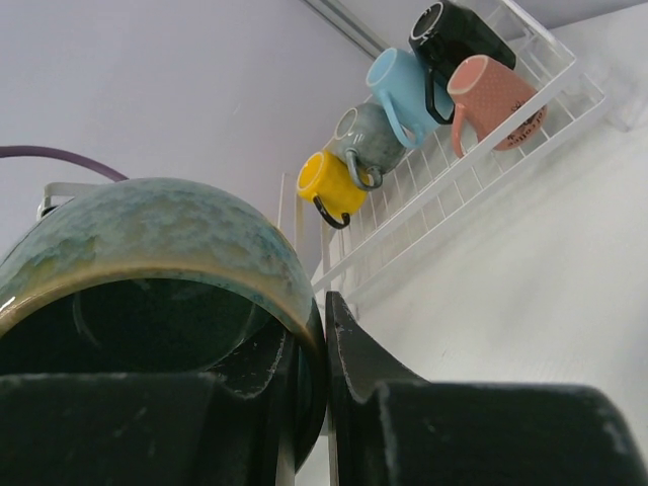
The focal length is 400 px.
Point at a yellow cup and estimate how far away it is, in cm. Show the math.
Pixel: (325, 182)
Endpoints: (306, 164), (355, 211)
Apparent span = sqrt((355 - 306)^2 + (211 - 164)^2) = 68 px
Physical span: about 10.7 cm
Depth = focal length * physical span / apparent span = 400 * 10.7 / 68 = 62.9 cm
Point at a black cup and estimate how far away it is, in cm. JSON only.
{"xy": [449, 34], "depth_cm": 43.2}
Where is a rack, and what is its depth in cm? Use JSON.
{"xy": [432, 187], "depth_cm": 40.4}
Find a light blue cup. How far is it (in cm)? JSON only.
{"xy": [397, 75], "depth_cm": 49.7}
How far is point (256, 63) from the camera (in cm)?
67.9
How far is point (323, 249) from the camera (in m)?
0.642
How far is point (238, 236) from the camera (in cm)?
10.0
